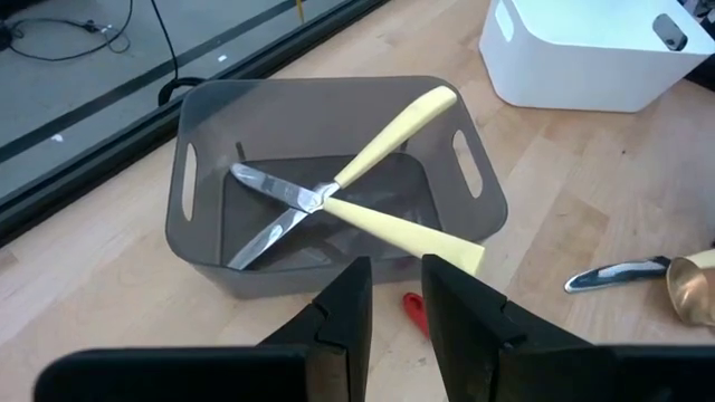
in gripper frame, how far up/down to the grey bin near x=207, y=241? down by 0.054 meters
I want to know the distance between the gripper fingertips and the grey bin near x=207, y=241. about 0.182 meters
